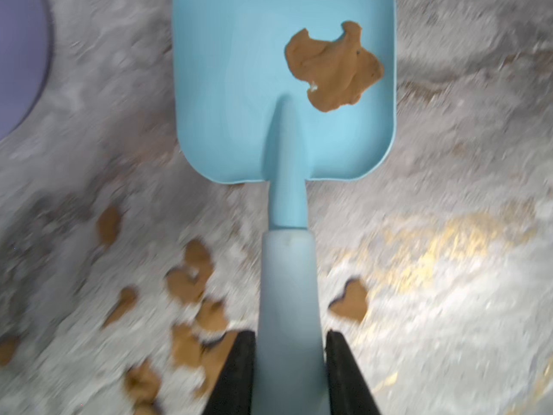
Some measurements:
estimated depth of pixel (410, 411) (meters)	0.194
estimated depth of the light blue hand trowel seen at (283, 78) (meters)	0.118
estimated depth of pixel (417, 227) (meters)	0.186
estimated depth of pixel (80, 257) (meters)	0.228
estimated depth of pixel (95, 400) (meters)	0.232
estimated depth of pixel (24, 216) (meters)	0.234
